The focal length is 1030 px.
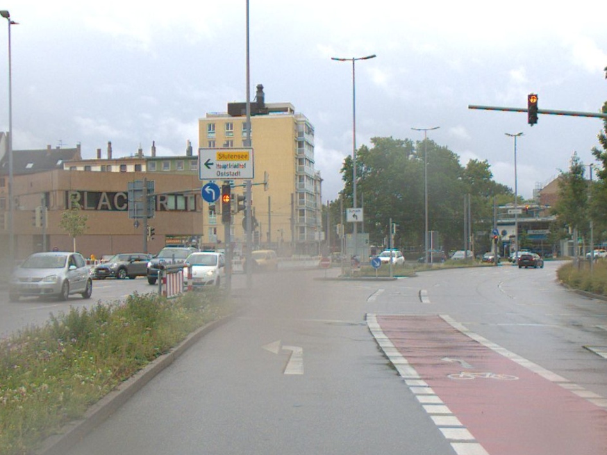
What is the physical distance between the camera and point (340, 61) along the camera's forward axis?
6034cm

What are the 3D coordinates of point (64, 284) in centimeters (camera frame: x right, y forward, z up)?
(-734, 3147, -169)

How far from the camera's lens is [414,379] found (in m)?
12.6

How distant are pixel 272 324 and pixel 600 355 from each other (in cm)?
764

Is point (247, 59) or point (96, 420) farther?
point (247, 59)

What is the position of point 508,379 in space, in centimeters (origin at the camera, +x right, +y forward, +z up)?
(255, 1298, -180)

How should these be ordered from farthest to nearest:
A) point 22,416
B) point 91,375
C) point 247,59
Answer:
point 247,59 → point 91,375 → point 22,416

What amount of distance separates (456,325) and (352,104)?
38559mm

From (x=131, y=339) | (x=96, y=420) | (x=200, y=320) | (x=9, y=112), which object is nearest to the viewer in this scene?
(x=96, y=420)

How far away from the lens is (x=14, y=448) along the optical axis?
697 cm

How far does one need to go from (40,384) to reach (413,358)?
257 inches

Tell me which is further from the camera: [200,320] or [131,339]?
[200,320]

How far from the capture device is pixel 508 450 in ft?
27.0

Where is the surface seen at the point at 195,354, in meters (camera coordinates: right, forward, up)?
(-1.61, 15.21, -1.80)

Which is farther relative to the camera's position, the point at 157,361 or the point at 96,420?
the point at 157,361

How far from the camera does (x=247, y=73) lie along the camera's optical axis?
130ft

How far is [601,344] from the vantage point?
1807 centimetres

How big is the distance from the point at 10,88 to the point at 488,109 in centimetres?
2802

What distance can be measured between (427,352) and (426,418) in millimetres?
6667

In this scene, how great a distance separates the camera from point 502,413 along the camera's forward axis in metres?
10.3

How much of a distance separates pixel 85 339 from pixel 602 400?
6193 mm

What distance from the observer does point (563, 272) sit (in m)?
53.9

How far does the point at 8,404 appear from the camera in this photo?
7.90 m
